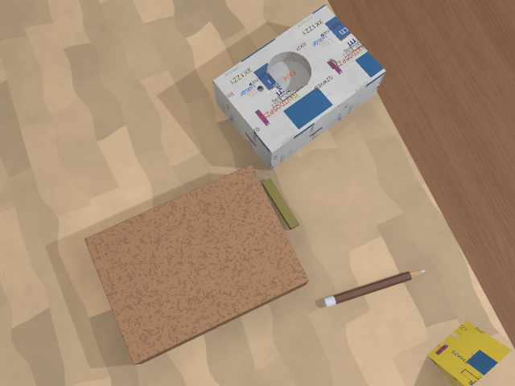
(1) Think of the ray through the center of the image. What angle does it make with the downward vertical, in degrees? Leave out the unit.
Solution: 16
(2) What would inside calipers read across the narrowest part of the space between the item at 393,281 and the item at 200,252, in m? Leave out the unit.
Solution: 0.026
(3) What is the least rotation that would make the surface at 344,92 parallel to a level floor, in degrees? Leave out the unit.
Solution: 0
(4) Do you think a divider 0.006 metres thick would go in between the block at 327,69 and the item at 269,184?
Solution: yes
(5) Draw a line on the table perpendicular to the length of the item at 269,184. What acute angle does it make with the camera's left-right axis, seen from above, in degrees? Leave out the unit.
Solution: 31
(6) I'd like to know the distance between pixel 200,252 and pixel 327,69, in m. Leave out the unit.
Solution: 0.261
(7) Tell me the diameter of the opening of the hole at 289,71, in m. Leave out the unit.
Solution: 0.053
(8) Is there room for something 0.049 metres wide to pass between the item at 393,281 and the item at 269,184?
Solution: yes
